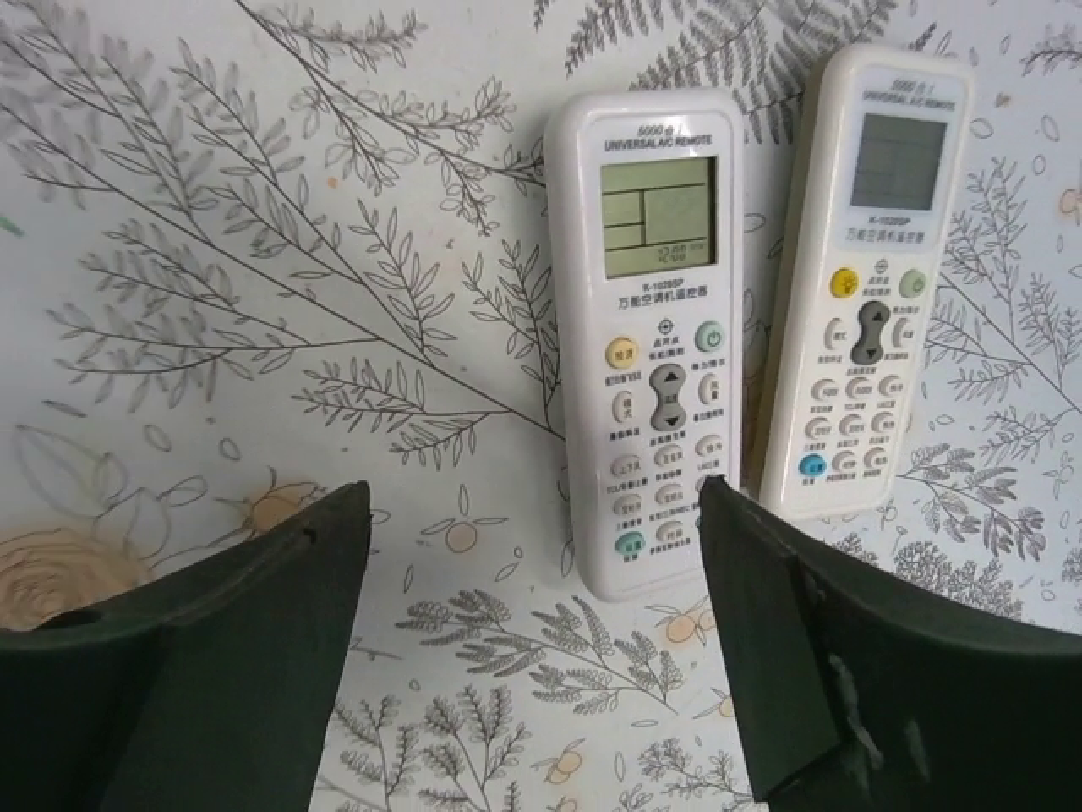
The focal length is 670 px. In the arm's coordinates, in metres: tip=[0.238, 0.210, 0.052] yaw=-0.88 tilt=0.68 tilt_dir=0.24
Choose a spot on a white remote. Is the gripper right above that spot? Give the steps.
White remote: pixel (644, 170)
Spot straight below the gripper: (493, 450)
Error right in the picture ≈ 0.032 m
Error up in the picture ≈ 0.072 m
Picture right, in the arm's axes = (cos(yaw), sin(yaw)) = (cos(-0.88), sin(-0.88)) = (0.637, -0.771)
Picture up, in the arm's axes = (-sin(yaw), cos(yaw)) = (0.771, 0.637)
Move = error right * picture right + error up * picture up = 0.032 * (0.637, -0.771) + 0.072 * (0.771, 0.637) = (0.076, 0.021) m
Goal = tip + move = (0.238, 0.210) + (0.076, 0.021) = (0.314, 0.231) m
Distance to move = sqrt(0.076^2 + 0.021^2) = 0.079 m
Lined up (within 0.02 m)? 0.079 >= 0.02, so no
